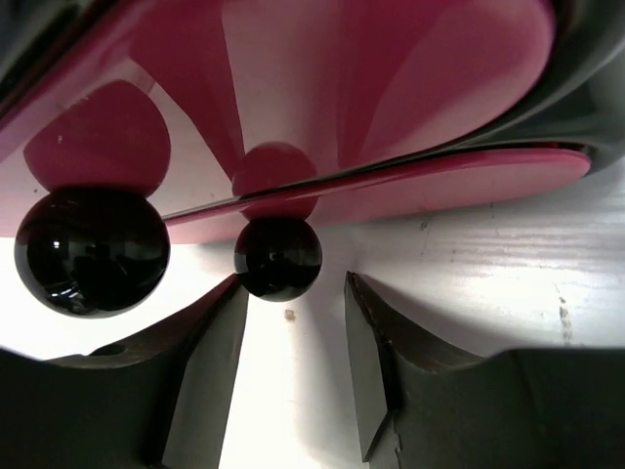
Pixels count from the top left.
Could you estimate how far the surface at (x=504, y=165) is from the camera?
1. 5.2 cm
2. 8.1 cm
2. 8.1 cm
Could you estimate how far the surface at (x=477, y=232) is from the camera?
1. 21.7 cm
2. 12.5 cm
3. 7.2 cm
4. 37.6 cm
2. 12.5 cm
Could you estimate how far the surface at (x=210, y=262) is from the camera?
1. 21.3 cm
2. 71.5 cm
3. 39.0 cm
1. 21.3 cm
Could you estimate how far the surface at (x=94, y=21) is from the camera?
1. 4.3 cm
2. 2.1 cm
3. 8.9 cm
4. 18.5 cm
1. 4.3 cm
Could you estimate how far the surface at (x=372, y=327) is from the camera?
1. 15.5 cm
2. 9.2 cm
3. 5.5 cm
2. 9.2 cm
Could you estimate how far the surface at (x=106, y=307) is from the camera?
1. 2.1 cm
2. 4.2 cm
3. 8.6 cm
3. 8.6 cm
